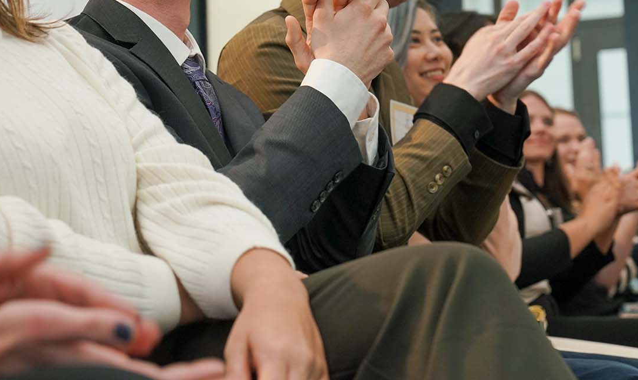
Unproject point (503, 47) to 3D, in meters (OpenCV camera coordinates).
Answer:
(0.35, -0.27, 2.11)

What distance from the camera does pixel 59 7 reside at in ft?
15.7

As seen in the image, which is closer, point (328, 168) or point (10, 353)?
point (10, 353)

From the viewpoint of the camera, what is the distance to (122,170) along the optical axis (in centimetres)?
134

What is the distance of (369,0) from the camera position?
1765 mm

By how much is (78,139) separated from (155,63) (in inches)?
21.8

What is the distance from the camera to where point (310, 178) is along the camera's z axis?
151 centimetres

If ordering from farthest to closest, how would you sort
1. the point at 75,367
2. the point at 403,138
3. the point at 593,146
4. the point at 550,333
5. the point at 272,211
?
the point at 593,146 → the point at 550,333 → the point at 403,138 → the point at 272,211 → the point at 75,367

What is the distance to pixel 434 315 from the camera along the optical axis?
1.07m

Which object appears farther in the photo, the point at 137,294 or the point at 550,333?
the point at 550,333

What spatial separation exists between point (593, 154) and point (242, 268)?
3.34 metres

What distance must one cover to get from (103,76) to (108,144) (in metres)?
0.20

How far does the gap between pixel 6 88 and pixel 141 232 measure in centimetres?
24

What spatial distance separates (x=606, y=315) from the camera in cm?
348

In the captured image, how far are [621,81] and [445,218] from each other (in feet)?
9.31

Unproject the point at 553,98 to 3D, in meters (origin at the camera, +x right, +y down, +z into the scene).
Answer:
(1.04, -0.41, 4.95)

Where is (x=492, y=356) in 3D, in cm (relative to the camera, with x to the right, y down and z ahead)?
(16, 15, 104)

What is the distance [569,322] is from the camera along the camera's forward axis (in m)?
3.05

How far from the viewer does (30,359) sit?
2.48 ft

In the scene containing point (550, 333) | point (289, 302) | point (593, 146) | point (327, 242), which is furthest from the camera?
point (593, 146)

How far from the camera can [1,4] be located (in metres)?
1.42

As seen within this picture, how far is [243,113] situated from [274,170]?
47 centimetres

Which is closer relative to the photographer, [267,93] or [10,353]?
[10,353]
